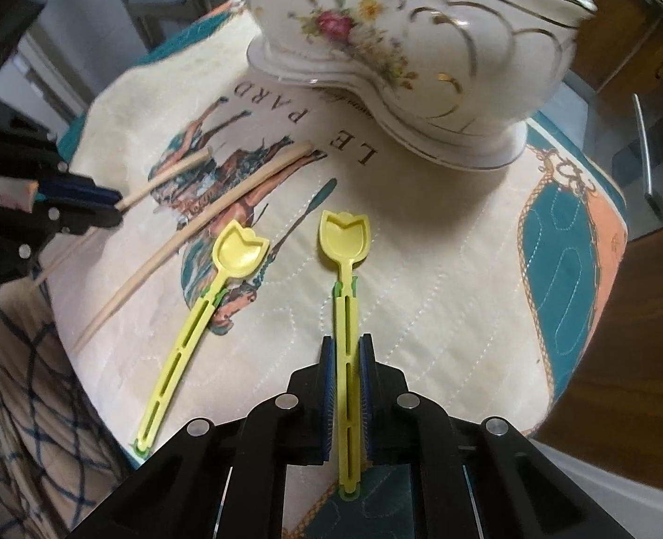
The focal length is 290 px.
**Determine whether pixel (258, 88) is located at a distance greater than 3.8 inches from the camera.**
Yes.

**How far away does the yellow tulip-bowled spoon near (346, 266) sit from the point where this was shot?**
5.1 inches.

**What's the 3D distance pixel (237, 351) to the yellow tulip-bowled spoon near (346, 266)?**
2.5 inches.

